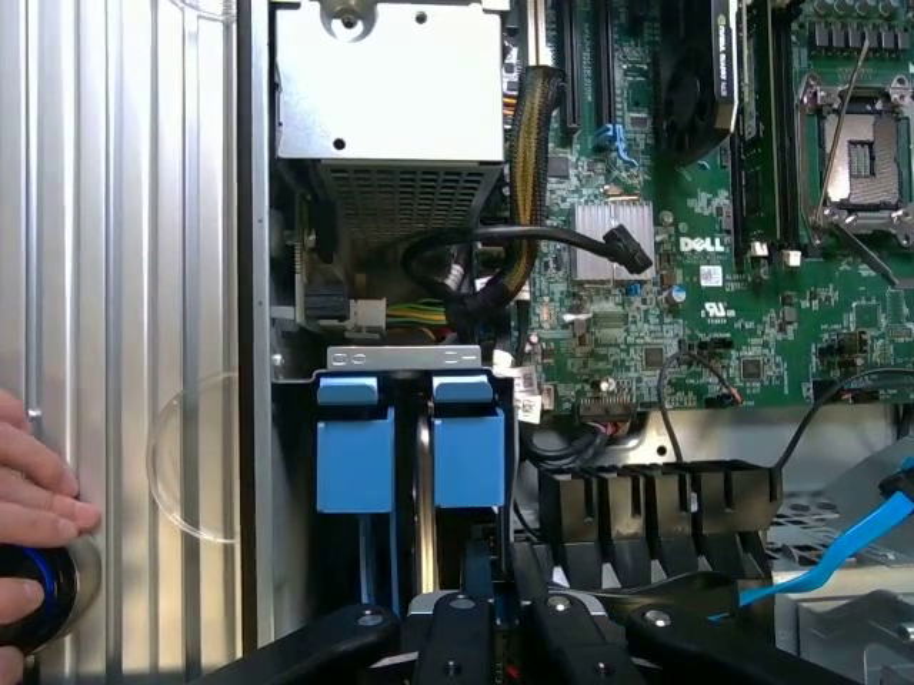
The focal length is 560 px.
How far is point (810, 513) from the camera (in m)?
0.323
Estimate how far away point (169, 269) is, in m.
0.315
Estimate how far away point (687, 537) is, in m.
0.235
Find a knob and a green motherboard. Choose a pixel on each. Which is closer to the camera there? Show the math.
Knob: pixel (67, 571), depth ≈ 28.0 cm
Green motherboard: pixel (760, 291), depth ≈ 32.3 cm
Comparison: 28.0 < 32.3
Closer to the camera: knob
